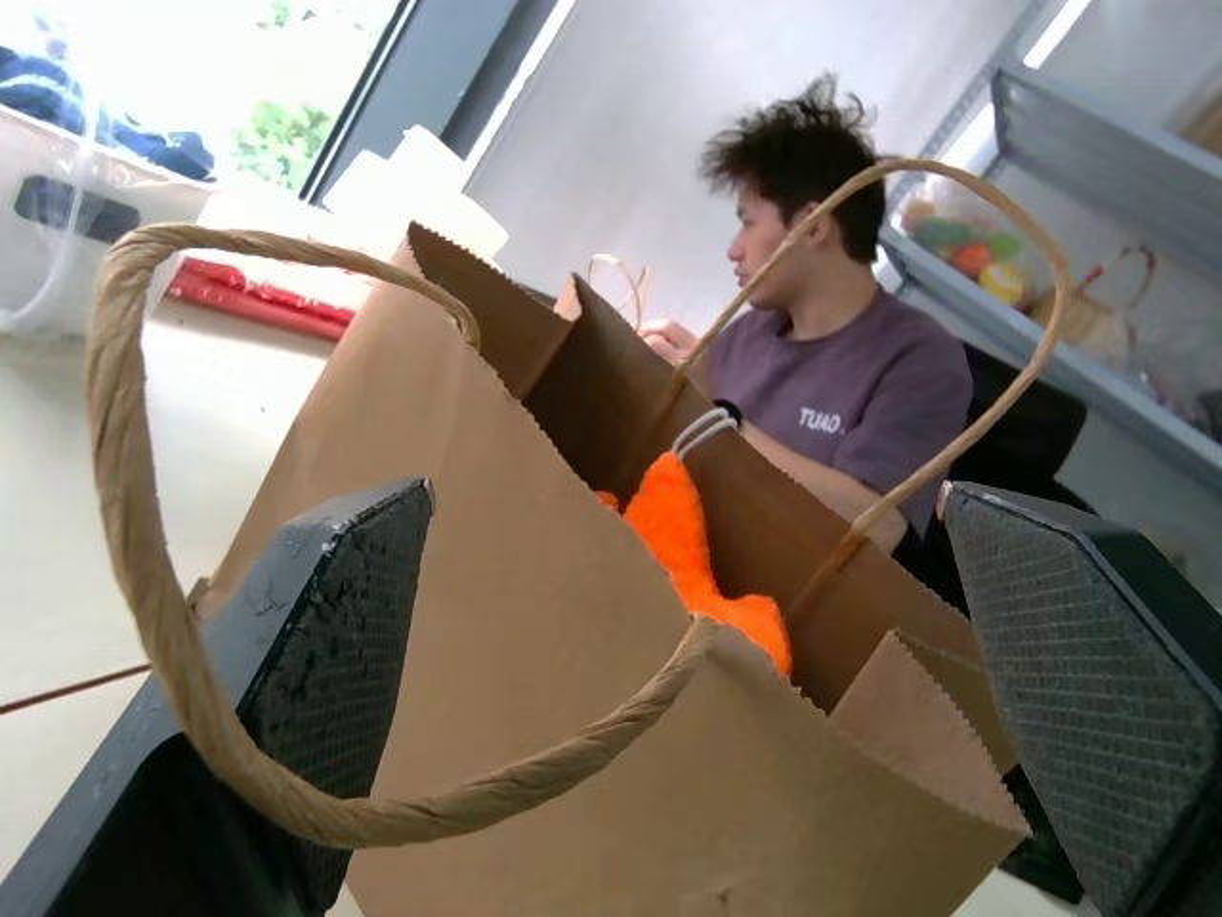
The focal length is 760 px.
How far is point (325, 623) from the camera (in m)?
0.068
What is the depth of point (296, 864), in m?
0.061
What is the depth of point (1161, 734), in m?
0.062
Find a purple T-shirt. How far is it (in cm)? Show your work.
Location: (867, 400)
Opposite edges: (800, 451), (891, 294)
Apparent size = sqrt((891 - 800)**2 + (451 - 294)**2) = 181 px
True size ~ 23.1 cm
Distance from the camera = focal length * true size / apparent size = 760 * 23.1 / 181 = 97.0 cm
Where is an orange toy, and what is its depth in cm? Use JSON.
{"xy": [663, 514], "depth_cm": 25.1}
